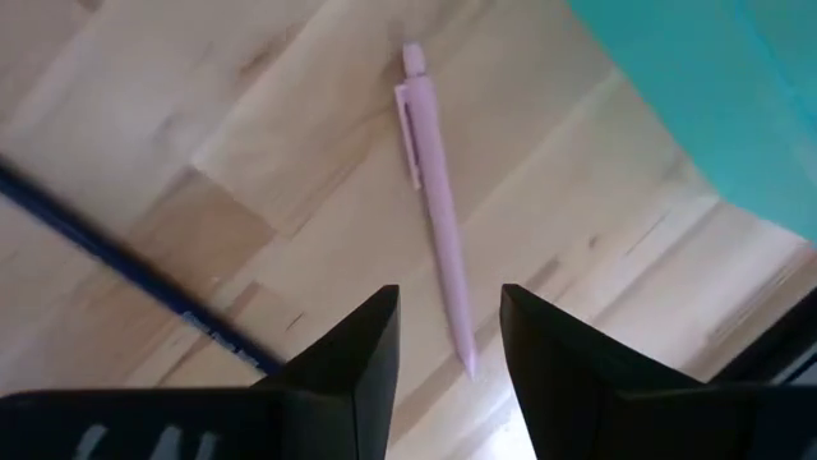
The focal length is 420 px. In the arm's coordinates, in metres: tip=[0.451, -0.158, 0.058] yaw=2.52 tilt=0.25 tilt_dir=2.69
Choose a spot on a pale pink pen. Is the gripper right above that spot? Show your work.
Pale pink pen: pixel (415, 93)
Where the gripper would land: (404, 227)
Offset right in the picture ≈ 0.004 m
Offset up in the picture ≈ 0.052 m
Picture right, in the arm's axes = (cos(yaw), sin(yaw)) = (cos(2.52), sin(2.52)) = (-0.813, 0.582)
Picture up, in the arm's axes = (-sin(yaw), cos(yaw)) = (-0.582, -0.813)
Move = offset right × picture right + offset up × picture up = 0.004 × (-0.813, 0.582) + 0.052 × (-0.582, -0.813) = (-0.034, -0.040) m
Goal = tip + move = (0.451, -0.158) + (-0.034, -0.040) = (0.417, -0.198) m
Distance to move = √((-0.034)² + (-0.040)²) = 0.052 m
Lined up (within 0.02 m)? 0.052 ≥ 0.02, so no
